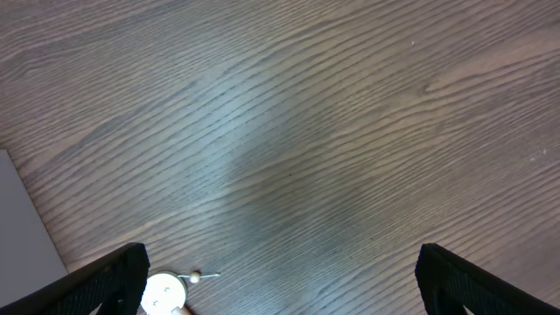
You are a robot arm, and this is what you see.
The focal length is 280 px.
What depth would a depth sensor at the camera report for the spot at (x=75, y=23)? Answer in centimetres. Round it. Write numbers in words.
Thirty centimetres.

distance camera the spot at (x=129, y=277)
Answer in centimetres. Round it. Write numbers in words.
Nine centimetres.

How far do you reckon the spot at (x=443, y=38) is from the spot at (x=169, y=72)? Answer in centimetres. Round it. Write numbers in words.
Thirty-three centimetres.

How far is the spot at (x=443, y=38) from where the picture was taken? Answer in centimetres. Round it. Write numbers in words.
Thirty-four centimetres.

